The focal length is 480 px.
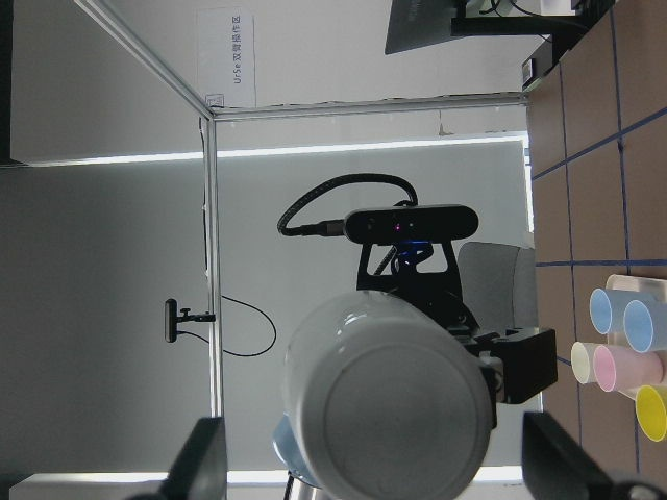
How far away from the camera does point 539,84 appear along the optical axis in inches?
50.25

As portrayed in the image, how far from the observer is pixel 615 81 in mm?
903

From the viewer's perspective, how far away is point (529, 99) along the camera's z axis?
1.350 meters

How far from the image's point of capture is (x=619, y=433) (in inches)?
37.09

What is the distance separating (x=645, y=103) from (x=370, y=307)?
0.851m

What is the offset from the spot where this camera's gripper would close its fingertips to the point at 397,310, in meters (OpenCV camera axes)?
(0.010, -0.036, 0.013)

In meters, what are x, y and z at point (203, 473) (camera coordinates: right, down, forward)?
(-0.033, 0.056, 0.122)

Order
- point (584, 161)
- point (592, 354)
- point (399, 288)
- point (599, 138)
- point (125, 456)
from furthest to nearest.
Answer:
1. point (125, 456)
2. point (584, 161)
3. point (599, 138)
4. point (592, 354)
5. point (399, 288)

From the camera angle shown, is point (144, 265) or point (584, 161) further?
point (144, 265)

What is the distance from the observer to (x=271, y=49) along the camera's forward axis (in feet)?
8.920

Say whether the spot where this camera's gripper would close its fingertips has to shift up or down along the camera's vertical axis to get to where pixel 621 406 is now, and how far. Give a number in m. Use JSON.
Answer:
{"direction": "down", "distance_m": 0.246}

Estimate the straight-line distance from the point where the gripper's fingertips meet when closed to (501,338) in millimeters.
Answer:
100

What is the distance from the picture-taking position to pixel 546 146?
4.086ft

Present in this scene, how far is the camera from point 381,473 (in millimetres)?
152

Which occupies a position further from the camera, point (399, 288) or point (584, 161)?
point (584, 161)

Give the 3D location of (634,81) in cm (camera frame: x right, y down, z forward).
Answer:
(52.1, -29.4, 84.1)

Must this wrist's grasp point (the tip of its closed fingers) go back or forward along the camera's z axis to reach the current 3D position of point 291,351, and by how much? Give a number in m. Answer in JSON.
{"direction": "forward", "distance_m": 0.041}

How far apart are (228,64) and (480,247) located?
1.734 metres

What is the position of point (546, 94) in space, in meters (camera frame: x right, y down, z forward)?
(0.536, -0.396, 1.230)

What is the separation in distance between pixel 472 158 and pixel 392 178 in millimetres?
2245

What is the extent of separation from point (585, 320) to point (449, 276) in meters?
0.911

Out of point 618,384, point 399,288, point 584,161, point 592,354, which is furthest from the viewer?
point 584,161

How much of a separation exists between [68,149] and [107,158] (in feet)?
0.792

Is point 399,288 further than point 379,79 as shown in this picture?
No

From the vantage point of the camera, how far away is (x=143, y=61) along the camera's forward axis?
104.8 centimetres

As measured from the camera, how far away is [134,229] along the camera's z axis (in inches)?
104.35

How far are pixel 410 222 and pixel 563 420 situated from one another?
1.142 metres
